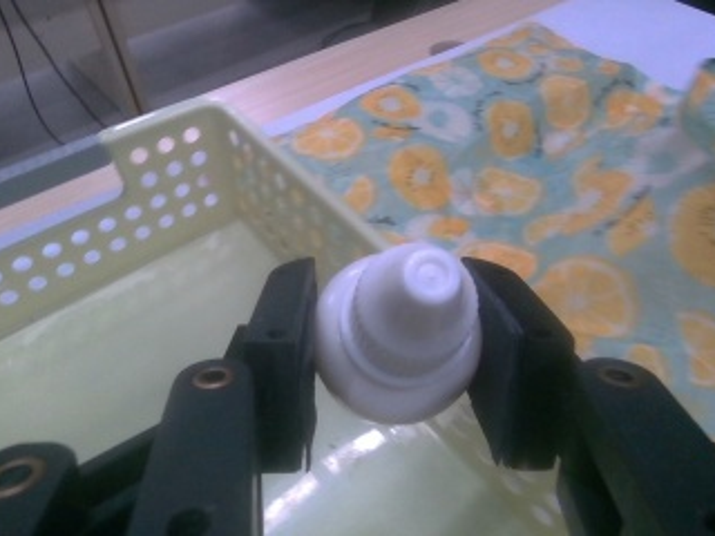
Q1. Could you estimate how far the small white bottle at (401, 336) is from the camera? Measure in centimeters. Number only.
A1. 7.8

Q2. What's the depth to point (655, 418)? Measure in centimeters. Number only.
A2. 6.1

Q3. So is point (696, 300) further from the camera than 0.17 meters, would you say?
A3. yep

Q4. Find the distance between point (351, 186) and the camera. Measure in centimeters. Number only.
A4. 30.4

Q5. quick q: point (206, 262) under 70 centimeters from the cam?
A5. yep

